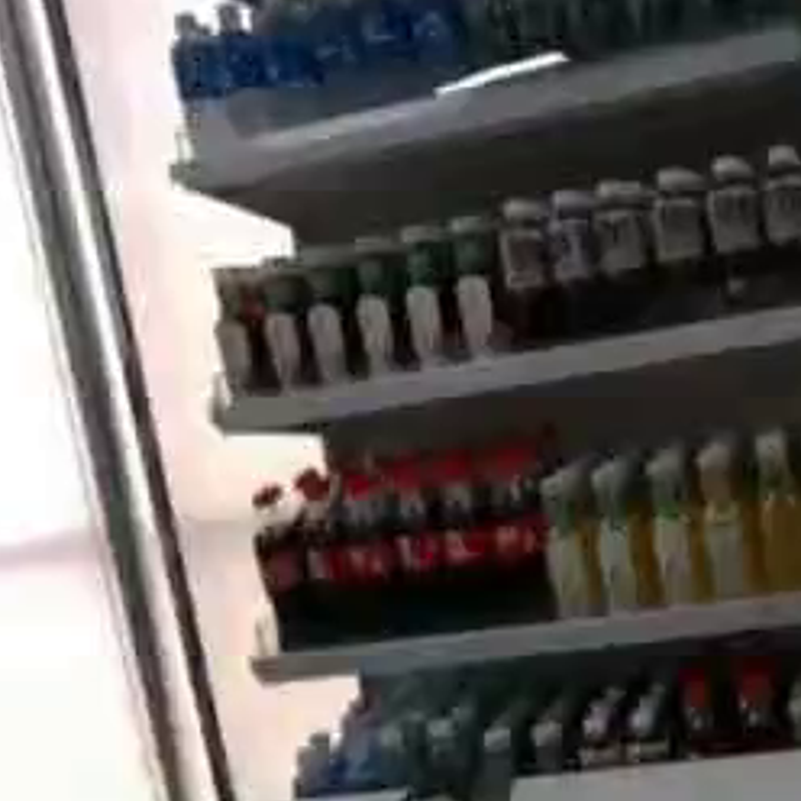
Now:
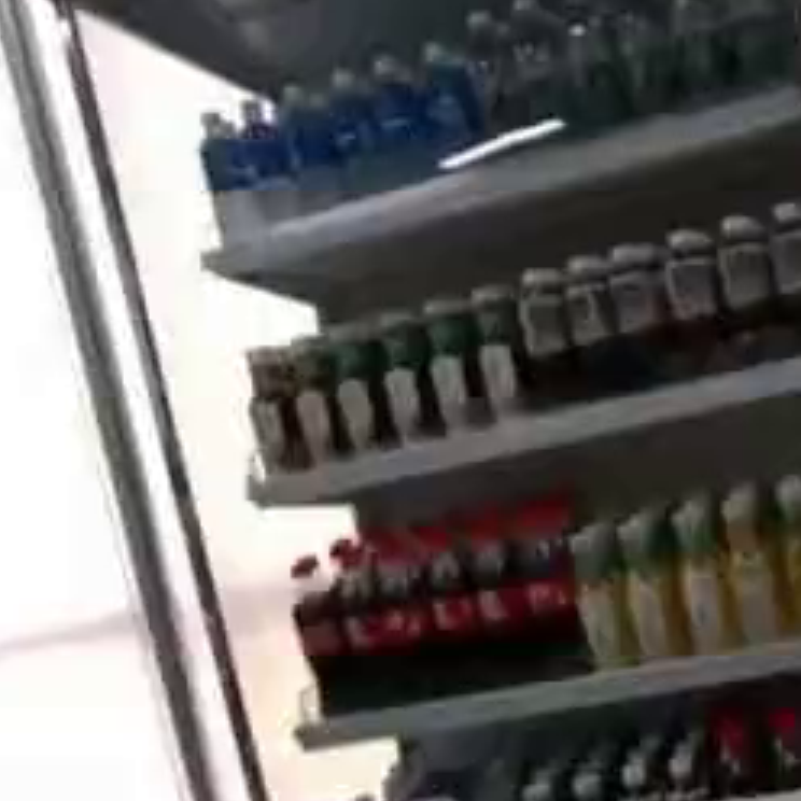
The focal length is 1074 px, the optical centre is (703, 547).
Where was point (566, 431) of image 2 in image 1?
[543, 370]
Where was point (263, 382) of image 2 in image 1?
[231, 303]
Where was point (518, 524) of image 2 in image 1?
[489, 464]
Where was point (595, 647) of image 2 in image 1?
[562, 594]
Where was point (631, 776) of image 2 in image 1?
[592, 727]
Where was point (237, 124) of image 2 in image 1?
[213, 28]
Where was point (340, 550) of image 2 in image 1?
[306, 481]
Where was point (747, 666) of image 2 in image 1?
[716, 622]
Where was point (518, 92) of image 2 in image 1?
[509, 13]
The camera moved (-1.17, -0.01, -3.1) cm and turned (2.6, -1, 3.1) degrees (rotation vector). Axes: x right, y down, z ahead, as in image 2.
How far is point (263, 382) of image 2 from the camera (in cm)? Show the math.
Same point in image 1: (231, 303)
Lens distortion: small
Corrected for the turn = (231, 303) rotated by (-2.6, 1, -3.1) degrees = (246, 380)
Disparity in x = 246 − 263 = -17 px
Pixels from centre = 246 − 703 = -457 px
Depth = (focal length × move right − pixels from centre × move ahead) / disparity = (1074 × (-1.17) − (-457) × (-3.1)) / (-17) = (-1256.58 − 1416.7) / (-17) = -2673.28 / (-17) = 157.3 cm
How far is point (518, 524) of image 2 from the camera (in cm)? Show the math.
Same point in image 1: (489, 464)
Lens distortion: small
Corrected for the turn = (489, 464) rotated by (-2.6, 1, -3.1) degrees = (506, 524)
Disparity in x = 506 − 518 = -12 px
Pixels from centre = 506 − 703 = -197 px
Depth = (focal length × move right − pixels from centre × move ahead) / disparity = (1074 × (-1.17) − (-197) × (-3.1)) / (-12) = (-1256.58 − 610.7) / (-12) = -1867.28 / (-12) = 155.6 cm
